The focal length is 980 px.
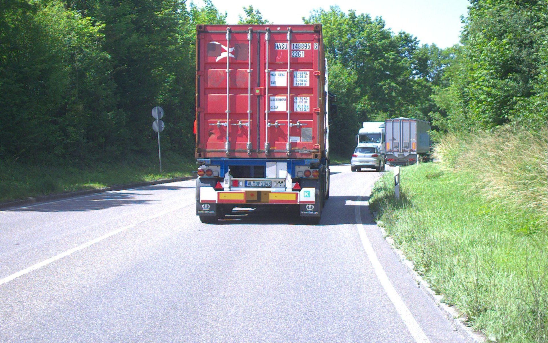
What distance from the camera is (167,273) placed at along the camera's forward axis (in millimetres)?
10991

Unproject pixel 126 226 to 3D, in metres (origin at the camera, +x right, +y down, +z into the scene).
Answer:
(-2.45, 0.98, 16.52)

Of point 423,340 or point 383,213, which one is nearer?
point 423,340

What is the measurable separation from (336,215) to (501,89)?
1060 centimetres

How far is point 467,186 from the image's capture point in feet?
83.2

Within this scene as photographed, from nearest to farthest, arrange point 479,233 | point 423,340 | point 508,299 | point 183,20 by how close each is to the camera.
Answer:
point 423,340 < point 508,299 < point 479,233 < point 183,20

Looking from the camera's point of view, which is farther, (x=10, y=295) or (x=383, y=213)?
(x=383, y=213)

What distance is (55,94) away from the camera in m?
40.7

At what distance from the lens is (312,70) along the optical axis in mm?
18115

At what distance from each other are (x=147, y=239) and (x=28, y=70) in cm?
2485

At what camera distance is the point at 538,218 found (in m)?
15.2

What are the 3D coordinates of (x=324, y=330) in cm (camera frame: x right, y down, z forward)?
(41, 128, 774)

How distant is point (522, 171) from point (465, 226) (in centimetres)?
732

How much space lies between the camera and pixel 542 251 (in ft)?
40.1

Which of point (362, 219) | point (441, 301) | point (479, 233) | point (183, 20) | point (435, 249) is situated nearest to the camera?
point (441, 301)

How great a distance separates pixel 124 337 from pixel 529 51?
21.6 metres

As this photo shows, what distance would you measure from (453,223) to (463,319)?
6446 mm

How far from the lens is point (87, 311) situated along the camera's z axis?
27.7 feet

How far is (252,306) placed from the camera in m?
8.79

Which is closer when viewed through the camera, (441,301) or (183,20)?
(441,301)

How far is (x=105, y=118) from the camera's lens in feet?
153

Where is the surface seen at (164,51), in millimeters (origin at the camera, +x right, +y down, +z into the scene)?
(-6011, -6430, 54419)

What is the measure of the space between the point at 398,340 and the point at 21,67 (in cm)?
3180
